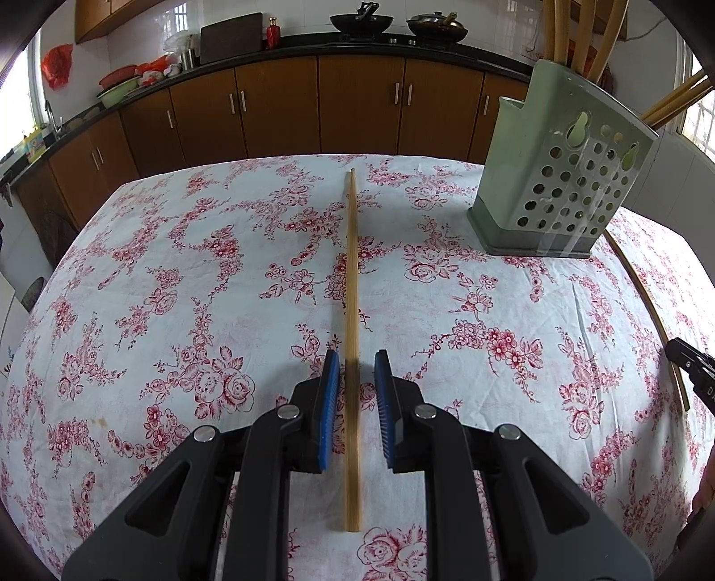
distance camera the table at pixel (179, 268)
16.7 centimetres
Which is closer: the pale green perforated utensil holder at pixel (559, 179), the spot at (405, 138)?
the pale green perforated utensil holder at pixel (559, 179)
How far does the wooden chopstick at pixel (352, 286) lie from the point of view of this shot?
15.8 centimetres
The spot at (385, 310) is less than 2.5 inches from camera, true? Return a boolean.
false
